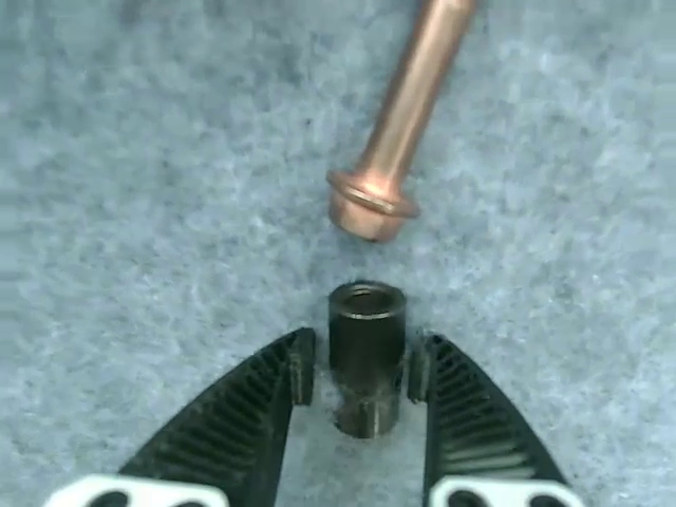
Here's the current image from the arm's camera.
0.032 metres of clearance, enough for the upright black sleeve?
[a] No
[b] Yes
[b] Yes
